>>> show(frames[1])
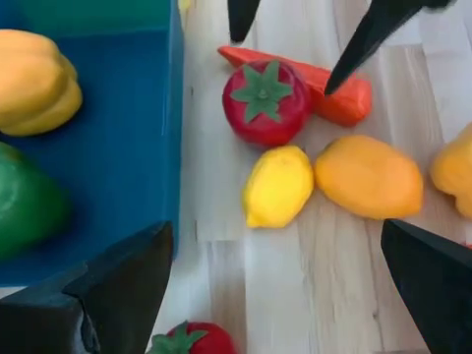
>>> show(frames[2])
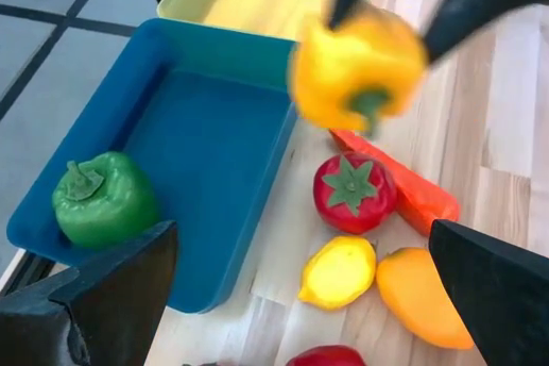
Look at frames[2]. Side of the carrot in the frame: right.
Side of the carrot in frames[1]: right.
